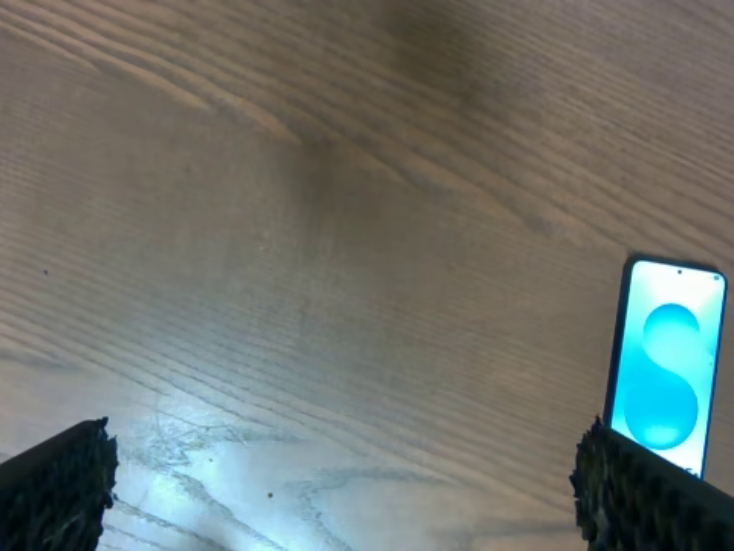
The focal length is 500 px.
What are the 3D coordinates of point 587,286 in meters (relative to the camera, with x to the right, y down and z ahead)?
(0.154, 0.008, 0.353)

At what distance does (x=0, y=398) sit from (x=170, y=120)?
0.662ft

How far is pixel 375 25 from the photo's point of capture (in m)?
0.335

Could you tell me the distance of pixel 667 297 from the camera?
13.87 inches

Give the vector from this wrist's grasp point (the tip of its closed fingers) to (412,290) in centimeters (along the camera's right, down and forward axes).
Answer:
(3.4, -2.4, 23.9)

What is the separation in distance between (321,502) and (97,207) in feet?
0.778

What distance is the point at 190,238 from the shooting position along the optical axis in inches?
12.33

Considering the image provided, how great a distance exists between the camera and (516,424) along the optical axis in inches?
13.47

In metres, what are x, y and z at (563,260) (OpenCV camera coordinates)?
(0.137, -0.010, 0.351)

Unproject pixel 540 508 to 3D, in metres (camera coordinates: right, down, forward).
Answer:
(0.119, 0.160, 0.343)

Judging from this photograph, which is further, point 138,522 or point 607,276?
point 607,276

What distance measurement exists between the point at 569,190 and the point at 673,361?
5.49 inches

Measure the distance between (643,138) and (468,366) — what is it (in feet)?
0.682

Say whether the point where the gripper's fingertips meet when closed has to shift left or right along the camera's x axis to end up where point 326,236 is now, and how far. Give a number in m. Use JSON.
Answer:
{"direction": "left", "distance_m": 0.023}

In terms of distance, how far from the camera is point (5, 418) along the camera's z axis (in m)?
0.294

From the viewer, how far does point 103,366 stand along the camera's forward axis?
0.303 m

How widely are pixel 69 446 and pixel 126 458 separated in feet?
0.841

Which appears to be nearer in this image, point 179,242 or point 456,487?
point 179,242

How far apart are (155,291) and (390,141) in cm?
18.2

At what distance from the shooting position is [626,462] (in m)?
0.085

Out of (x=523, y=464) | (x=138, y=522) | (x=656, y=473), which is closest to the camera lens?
(x=656, y=473)

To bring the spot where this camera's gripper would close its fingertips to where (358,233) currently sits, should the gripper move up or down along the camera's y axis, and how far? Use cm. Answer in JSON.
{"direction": "up", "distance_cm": 6.2}

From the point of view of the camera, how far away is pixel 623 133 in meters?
0.360

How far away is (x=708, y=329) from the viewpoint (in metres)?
0.355

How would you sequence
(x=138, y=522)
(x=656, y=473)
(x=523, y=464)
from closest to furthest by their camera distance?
1. (x=656, y=473)
2. (x=138, y=522)
3. (x=523, y=464)

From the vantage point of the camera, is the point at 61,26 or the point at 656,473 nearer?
the point at 656,473

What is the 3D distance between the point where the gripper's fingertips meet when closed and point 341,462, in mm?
246
